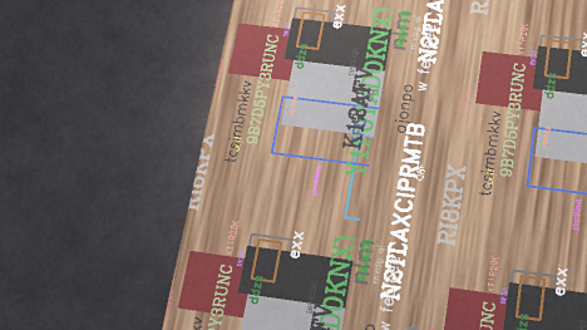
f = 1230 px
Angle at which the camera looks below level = 66°
